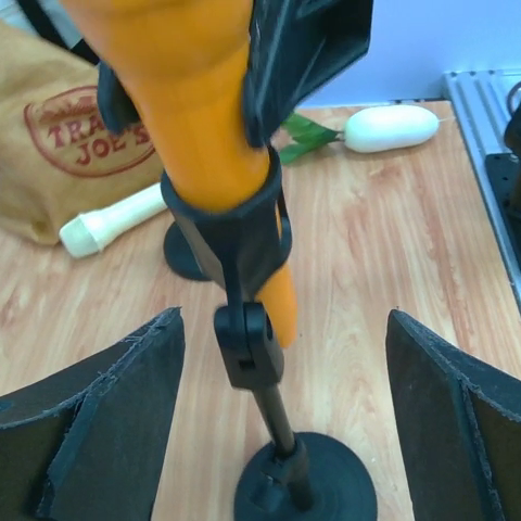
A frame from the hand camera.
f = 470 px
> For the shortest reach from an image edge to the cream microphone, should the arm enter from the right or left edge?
left
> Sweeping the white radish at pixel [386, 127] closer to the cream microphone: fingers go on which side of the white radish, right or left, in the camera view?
right
